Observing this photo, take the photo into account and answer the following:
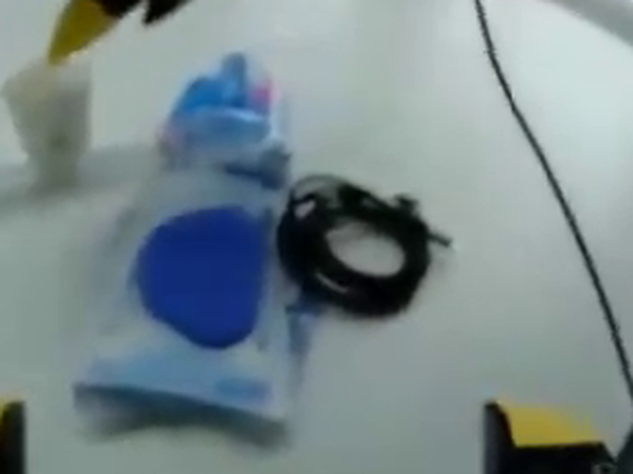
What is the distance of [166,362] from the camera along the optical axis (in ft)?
0.727

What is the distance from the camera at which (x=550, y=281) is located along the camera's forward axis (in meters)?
0.343

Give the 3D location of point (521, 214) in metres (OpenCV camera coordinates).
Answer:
(0.189, -0.018, 0.402)

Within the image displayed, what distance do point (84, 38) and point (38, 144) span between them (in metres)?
0.123

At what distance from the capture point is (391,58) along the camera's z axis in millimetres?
639

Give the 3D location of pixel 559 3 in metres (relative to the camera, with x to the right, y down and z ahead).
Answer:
(1.319, -1.182, 2.008)

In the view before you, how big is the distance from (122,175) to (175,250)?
10.7 centimetres

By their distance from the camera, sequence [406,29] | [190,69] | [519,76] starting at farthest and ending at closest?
1. [406,29]
2. [519,76]
3. [190,69]

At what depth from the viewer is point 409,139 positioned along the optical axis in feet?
1.515

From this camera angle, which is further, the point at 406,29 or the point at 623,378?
the point at 406,29

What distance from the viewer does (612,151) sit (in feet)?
1.886

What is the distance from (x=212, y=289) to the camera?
265 mm

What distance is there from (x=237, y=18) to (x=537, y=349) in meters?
0.630

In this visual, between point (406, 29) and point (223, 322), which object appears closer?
point (223, 322)

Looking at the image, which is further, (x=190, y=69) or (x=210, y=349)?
(x=190, y=69)

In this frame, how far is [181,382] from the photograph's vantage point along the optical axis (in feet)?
0.689

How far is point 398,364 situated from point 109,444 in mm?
163

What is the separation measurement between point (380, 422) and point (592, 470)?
164 mm

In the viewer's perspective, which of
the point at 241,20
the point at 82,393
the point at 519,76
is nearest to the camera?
the point at 82,393

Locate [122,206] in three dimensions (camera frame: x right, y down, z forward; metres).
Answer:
(-0.139, -0.022, 0.318)

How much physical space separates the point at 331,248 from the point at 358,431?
13.4cm

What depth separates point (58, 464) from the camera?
0.587 feet

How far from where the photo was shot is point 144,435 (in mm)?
202
